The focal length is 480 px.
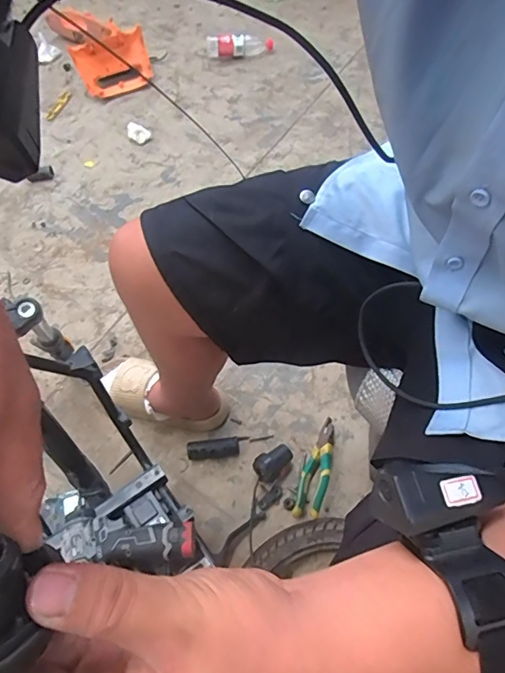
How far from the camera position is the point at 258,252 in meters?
0.472

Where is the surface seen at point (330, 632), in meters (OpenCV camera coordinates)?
(0.034, 0.130, 0.210)

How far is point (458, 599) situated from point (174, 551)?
1.884 feet

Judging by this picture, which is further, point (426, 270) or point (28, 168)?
point (426, 270)

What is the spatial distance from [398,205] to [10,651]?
17.62 inches

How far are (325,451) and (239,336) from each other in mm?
422

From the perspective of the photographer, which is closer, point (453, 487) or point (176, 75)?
point (453, 487)

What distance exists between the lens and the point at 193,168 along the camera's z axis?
1.335 meters

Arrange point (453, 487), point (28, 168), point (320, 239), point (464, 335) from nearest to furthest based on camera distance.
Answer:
point (28, 168) < point (453, 487) < point (464, 335) < point (320, 239)

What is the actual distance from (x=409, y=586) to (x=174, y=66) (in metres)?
1.758

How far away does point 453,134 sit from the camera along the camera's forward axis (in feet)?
0.867

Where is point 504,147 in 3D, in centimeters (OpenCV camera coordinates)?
(11.9, -8.9, 22.5)

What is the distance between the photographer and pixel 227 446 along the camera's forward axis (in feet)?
2.951

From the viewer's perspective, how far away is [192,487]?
0.890m

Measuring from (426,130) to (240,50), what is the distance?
1.534 metres

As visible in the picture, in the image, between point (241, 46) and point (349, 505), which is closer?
point (349, 505)

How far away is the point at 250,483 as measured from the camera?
882 mm

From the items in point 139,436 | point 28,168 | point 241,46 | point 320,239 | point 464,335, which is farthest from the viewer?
point 241,46

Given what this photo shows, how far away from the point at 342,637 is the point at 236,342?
36.6 cm

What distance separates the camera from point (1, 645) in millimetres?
162

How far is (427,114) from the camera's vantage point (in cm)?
26.1

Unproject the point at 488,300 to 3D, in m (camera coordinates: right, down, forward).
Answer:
(0.164, -0.025, 0.331)

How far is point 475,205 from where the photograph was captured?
261mm
